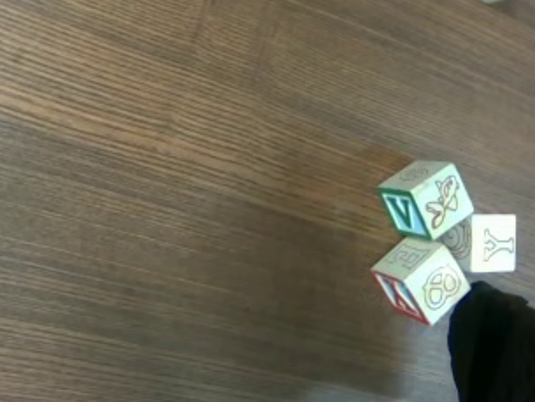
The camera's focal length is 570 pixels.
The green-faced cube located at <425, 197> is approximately 0.040 m in width.
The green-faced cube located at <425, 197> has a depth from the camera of 0.283 m.
